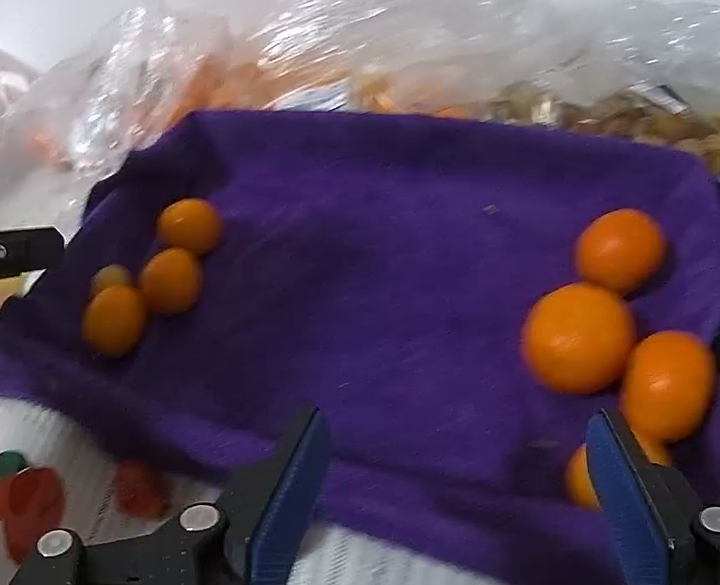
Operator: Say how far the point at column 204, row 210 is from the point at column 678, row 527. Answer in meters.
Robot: 0.261 m
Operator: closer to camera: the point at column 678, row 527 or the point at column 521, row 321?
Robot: the point at column 678, row 527
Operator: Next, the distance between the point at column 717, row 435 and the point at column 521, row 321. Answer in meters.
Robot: 0.098 m
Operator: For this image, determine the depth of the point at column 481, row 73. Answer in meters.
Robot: 0.278 m
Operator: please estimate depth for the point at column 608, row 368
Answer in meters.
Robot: 0.167 m
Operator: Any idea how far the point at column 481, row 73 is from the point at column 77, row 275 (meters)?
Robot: 0.257 m
